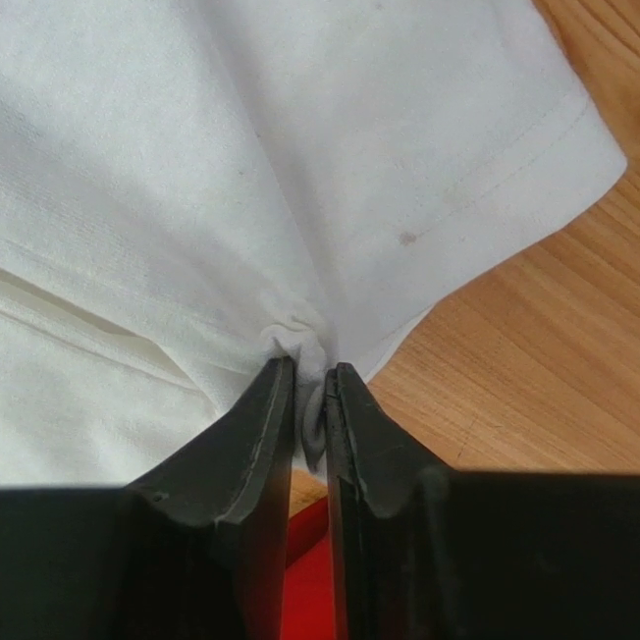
<question>What distance lies between the white cloth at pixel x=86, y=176 and the tips of the gripper (centimetres)? Return JSON.</question>
<answer>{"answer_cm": 6.6}</answer>
